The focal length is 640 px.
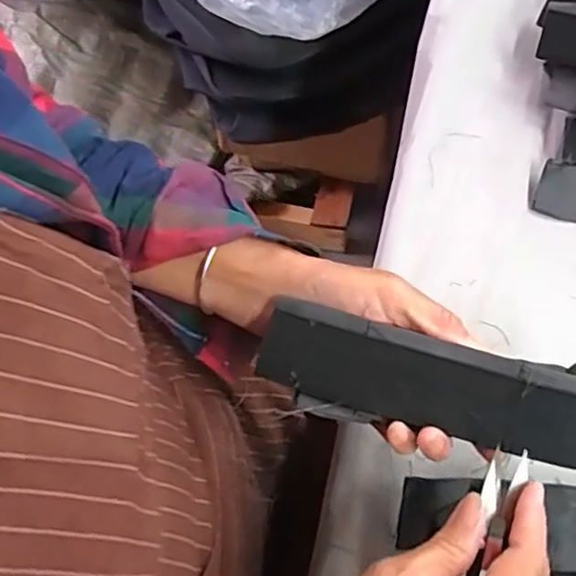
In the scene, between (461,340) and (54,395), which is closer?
(54,395)

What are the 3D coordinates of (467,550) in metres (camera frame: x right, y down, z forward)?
(0.080, 0.115, 0.282)

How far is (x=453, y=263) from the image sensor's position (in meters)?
0.463

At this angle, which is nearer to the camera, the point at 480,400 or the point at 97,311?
the point at 97,311

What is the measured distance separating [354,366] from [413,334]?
0.034 m

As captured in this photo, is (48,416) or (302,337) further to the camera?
(302,337)

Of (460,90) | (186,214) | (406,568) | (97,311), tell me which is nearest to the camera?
(97,311)

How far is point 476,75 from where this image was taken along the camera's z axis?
0.526m

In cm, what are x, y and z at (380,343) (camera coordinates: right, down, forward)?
(4.8, 2.8, 32.7)

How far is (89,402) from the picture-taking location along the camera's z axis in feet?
0.780

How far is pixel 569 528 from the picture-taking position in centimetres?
35.1

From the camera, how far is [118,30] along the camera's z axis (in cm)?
145.7

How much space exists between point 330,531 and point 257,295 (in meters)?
0.156

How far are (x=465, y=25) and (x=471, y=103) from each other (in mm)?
85

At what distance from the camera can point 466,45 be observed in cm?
53.9

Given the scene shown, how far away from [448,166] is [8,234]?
13.87 inches

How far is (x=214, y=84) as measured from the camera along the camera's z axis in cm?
94.3

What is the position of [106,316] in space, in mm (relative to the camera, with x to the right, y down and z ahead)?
(-65, 10, 252)

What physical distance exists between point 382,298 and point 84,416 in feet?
0.505

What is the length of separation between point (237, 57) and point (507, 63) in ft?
1.521

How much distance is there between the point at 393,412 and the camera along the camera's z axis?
1.070ft

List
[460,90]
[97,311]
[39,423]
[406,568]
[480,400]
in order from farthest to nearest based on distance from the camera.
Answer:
1. [460,90]
2. [480,400]
3. [406,568]
4. [97,311]
5. [39,423]

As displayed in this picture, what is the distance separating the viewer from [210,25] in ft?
3.060
